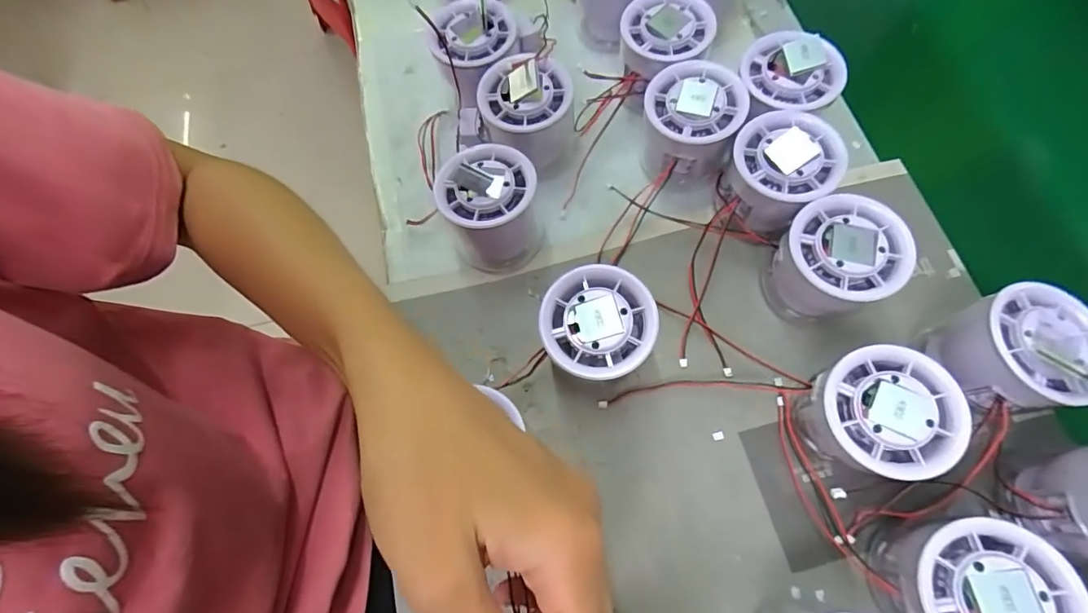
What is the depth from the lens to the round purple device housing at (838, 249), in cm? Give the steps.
Edges: (762, 273), (913, 273)
Physical size across the line of sight ≈ 8.2 cm
Apparent size = 913 - 762 = 151 px
Focal length ≈ 490 px
Depth = focal length · physical size / apparent size = 490 · 8.2 / 151 = 26.6 cm
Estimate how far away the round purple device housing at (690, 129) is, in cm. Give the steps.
Edges: (694, 59), (694, 183)
Physical size across the line of sight ≈ 7.6 cm
Apparent size = 183 - 59 = 124 px
Depth = focal length · physical size / apparent size = 490 · 7.6 / 124 = 30.0 cm
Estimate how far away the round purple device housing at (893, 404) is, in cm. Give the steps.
Edges: (795, 411), (971, 411)
Physical size across the line of sight ≈ 8.6 cm
Apparent size = 971 - 795 = 176 px
Depth = focal length · physical size / apparent size = 490 · 8.6 / 176 = 23.9 cm
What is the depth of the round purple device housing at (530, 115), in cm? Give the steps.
Edges: (542, 57), (542, 177)
Physical size across the line of sight ≈ 7.6 cm
Apparent size = 177 - 57 = 120 px
Depth = focal length · physical size / apparent size = 490 · 7.6 / 120 = 31.0 cm
